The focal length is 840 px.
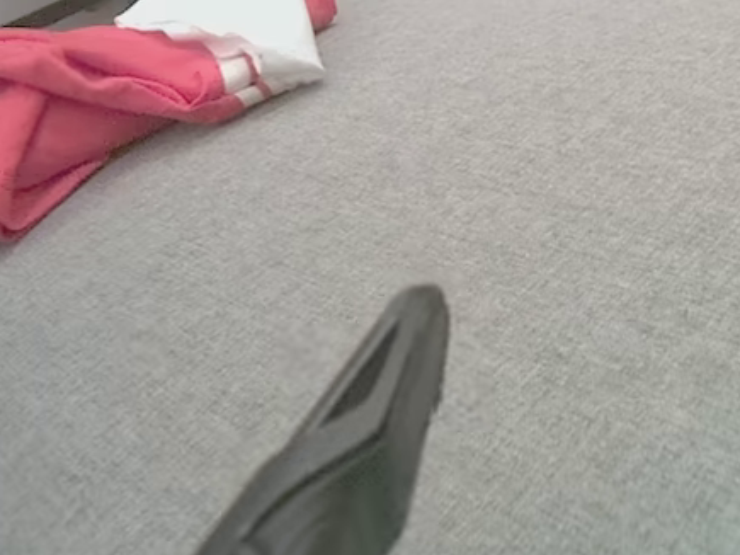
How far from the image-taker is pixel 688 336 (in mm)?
162

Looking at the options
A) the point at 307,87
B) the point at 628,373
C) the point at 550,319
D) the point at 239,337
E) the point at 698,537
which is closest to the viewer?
the point at 698,537

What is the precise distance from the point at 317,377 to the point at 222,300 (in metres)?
0.052

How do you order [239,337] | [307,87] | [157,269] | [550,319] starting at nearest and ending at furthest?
1. [550,319]
2. [239,337]
3. [157,269]
4. [307,87]

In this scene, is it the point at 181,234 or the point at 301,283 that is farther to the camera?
the point at 181,234

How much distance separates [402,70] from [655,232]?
16.8 cm

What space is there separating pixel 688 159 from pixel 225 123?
19.4 centimetres

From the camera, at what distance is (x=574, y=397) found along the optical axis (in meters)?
0.163

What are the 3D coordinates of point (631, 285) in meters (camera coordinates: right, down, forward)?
(0.057, 0.002, 0.181)

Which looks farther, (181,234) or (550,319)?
(181,234)

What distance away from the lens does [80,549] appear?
0.195m

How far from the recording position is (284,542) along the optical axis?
0.076 m

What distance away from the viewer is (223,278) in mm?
253

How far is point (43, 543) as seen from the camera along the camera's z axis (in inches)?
7.92

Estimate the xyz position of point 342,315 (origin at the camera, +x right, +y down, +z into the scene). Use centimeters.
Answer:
(-0.6, 0.9, 21.5)

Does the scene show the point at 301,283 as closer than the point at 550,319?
No

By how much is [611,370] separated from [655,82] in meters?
0.128

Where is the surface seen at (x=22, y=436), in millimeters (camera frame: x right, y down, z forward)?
(-82, 38, 235)

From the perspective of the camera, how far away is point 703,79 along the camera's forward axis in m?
0.246

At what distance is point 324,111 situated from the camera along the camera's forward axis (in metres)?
0.322

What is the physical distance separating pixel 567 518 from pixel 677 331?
4.7 cm

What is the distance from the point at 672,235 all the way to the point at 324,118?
162mm

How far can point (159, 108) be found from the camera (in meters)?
0.338
